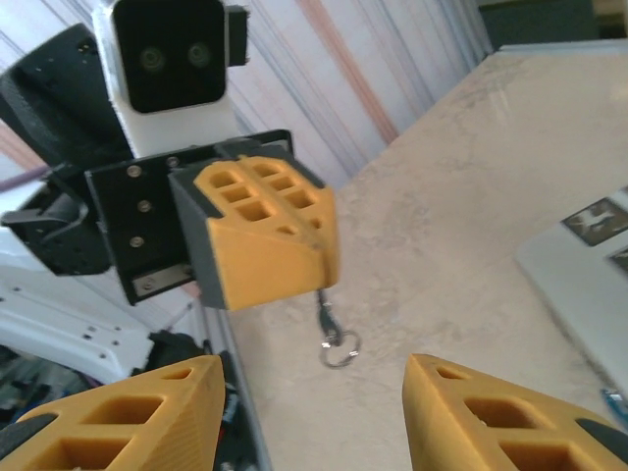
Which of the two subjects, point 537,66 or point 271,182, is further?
point 537,66

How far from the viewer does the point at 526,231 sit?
0.438m

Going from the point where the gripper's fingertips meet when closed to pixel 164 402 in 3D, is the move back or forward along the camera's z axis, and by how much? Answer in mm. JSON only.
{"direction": "back", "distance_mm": 24}

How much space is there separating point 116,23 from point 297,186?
0.275 feet

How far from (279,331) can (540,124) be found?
480 mm

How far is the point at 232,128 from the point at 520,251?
0.267 metres

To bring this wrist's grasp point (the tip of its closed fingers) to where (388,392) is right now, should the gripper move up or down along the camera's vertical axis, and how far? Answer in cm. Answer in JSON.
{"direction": "down", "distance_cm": 13.5}

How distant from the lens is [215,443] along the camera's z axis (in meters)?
0.089

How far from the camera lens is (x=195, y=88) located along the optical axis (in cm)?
16.1

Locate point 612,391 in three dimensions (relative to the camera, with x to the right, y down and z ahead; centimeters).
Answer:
(23.6, 12.4, 30.0)

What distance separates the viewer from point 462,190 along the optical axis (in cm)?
54.7

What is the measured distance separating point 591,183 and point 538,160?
0.271 feet

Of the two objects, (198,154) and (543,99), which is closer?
(198,154)

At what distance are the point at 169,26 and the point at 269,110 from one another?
0.595 m

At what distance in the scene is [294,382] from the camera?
1.621 ft

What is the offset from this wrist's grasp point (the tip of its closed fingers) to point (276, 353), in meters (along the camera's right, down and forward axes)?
(-0.051, 0.138, 0.457)

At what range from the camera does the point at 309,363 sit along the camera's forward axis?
50.1cm

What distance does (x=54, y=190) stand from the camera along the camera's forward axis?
27.3 centimetres

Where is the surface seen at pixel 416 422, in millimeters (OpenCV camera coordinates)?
(23, 42, 85)

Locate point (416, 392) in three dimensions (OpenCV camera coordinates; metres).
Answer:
(0.023, 0.035, 0.084)

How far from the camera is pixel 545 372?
332 mm

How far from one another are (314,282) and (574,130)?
1.712 feet

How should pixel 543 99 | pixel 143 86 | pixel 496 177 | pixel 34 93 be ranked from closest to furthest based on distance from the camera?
pixel 143 86 → pixel 34 93 → pixel 496 177 → pixel 543 99

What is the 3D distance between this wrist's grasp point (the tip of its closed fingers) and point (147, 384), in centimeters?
3.8

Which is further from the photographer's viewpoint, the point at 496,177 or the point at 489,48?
the point at 489,48

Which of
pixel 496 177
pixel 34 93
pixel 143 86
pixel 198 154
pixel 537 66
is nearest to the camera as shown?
pixel 143 86

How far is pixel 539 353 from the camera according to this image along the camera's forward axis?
345 millimetres
